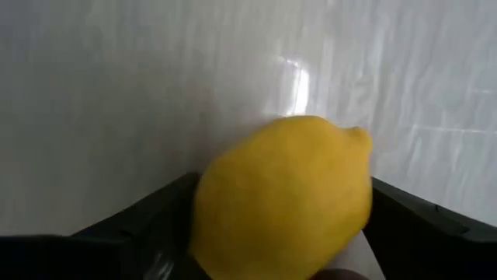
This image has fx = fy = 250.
Are my finger tips less than 80mm off from the lemon at (283,198)? Reply YES or NO.
YES
